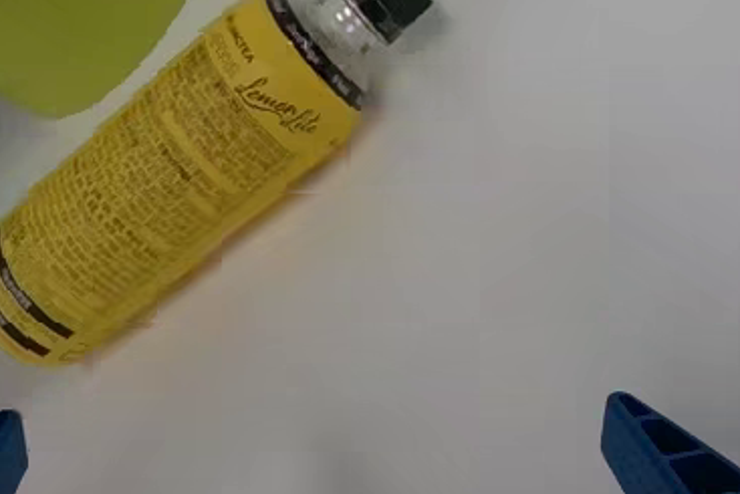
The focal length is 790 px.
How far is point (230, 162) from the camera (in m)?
0.269
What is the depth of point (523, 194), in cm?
24.6
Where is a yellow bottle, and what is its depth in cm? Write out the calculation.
Position in the image: (170, 180)
Opposite edges: (143, 91), (256, 215)
Span in pixels = sqrt((256 - 143)^2 + (215 - 91)^2) = 168 px
Actual span ≈ 6.0 cm
Depth = focal length * actual span / span in pixels = 790 * 6.0 / 168 = 28.2 cm
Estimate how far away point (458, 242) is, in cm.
25.2
